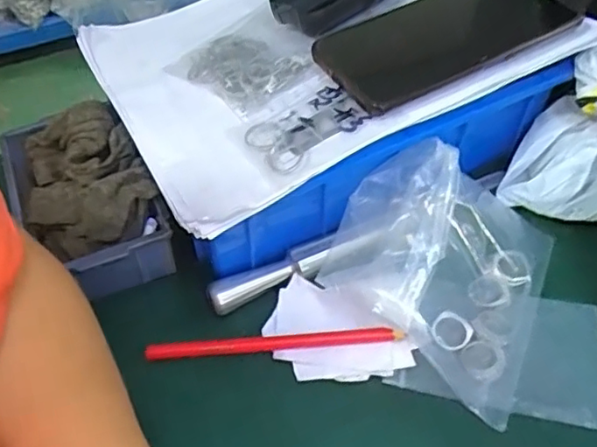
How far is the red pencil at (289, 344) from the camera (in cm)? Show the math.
Edges: (144, 353), (403, 334)
Real size across the line of sight ~ 16.2 cm
Size in pixels = sqrt((403 - 144)**2 + (353 - 334)**2) = 260 px
Focal length ~ 590 px
Distance = focal length * real size / size in pixels = 590 * 16.2 / 260 = 36.8 cm
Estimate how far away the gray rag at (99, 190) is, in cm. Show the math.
Edges: (90, 99), (90, 254)
Real size across the line of sight ~ 11.0 cm
Size in pixels = 254 - 99 = 155 px
Distance = focal length * real size / size in pixels = 590 * 11.0 / 155 = 41.9 cm
